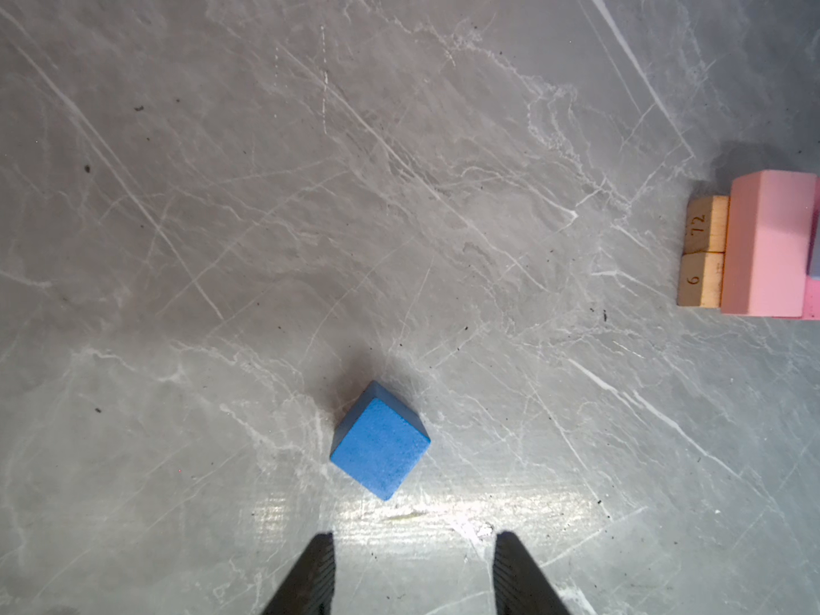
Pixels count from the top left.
Lining the jaws up with the pink bar seen at (770, 224) requires a translation of 0.16 metres to the right and 0.05 metres up.
Measured at the fingertips, my distance to the dark-blue cube seen at (381, 439) is 0.06 metres.
The pink bar seen at (770, 224) lies at roughly 0.17 metres from the camera.
